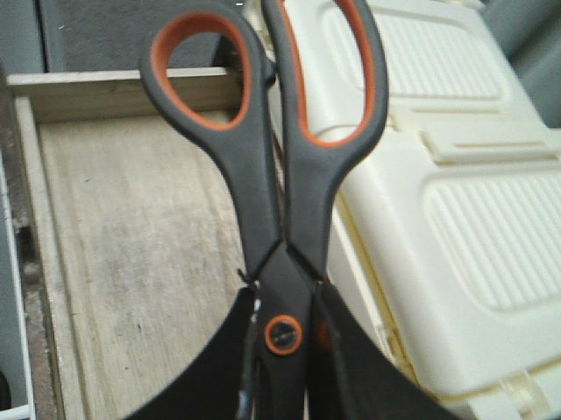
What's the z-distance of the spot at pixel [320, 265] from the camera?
Somewhere near 4.5 in.
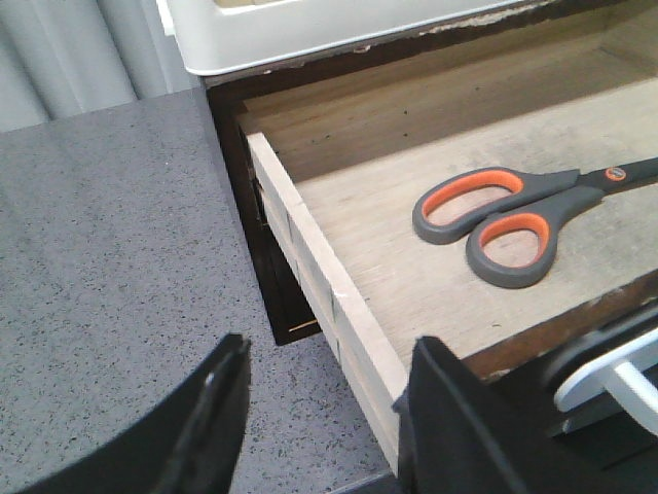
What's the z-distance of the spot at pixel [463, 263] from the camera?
Somewhere near 10.4 in.
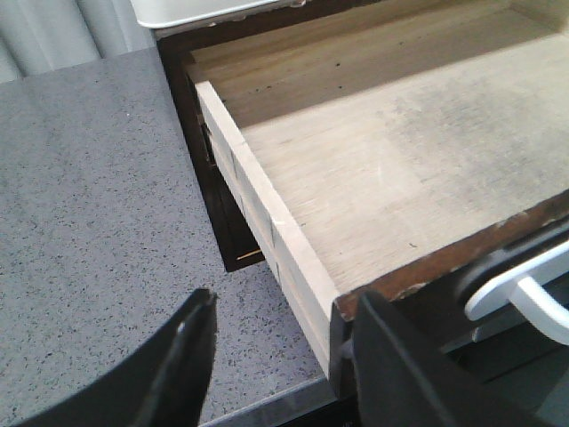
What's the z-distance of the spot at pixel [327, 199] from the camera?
Somewhere near 10.5 in.
